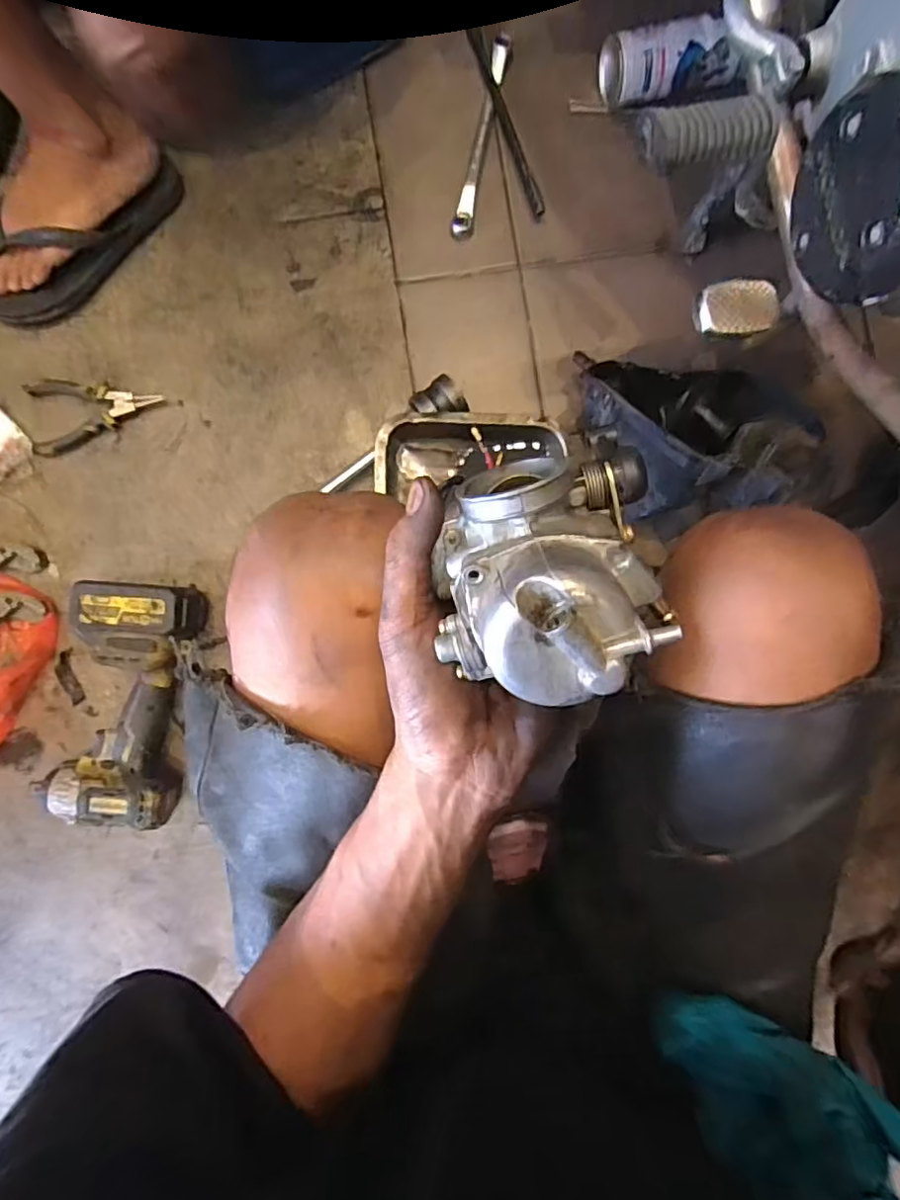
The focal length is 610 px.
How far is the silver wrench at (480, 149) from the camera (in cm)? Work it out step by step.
Edges: (505, 33), (458, 241)
Actual size across the view ≈ 25.5 cm
Size in pixels = sqrt((505 - 458)^2 + (241 - 33)^2) = 213 px
Distance = focal length * actual size / size in pixels = 610 * 25.5 / 213 = 73.0 cm
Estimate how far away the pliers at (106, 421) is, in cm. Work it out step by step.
Edges: (24, 386), (167, 403)
Actual size across the view ≈ 16.5 cm
Size in pixels = sqrt((167 - 24)^2 + (403 - 386)^2) = 144 px
Distance = focal length * actual size / size in pixels = 610 * 16.5 / 144 = 69.9 cm
